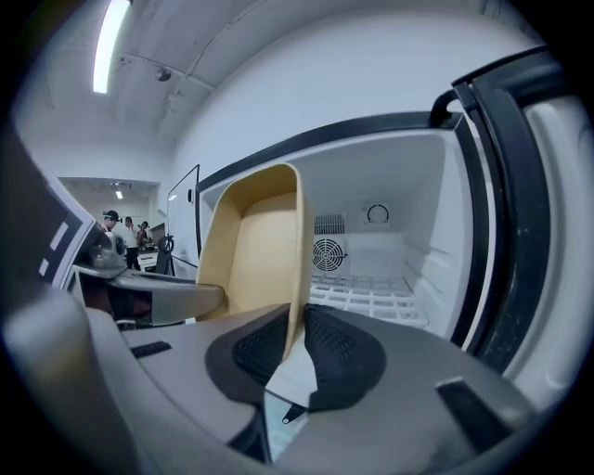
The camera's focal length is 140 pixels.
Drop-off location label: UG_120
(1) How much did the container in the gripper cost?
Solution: The photo can't show what the container cost.
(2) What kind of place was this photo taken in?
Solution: An indoor room with white walls
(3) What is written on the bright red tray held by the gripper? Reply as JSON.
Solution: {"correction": "The tray held by the gripper is tan, not bright red, and no writing is visible on it."}
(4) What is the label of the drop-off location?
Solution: The drop-off location's label is UG_120.
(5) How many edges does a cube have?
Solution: A cube has 12 edges.
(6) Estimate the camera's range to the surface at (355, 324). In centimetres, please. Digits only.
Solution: 6.5
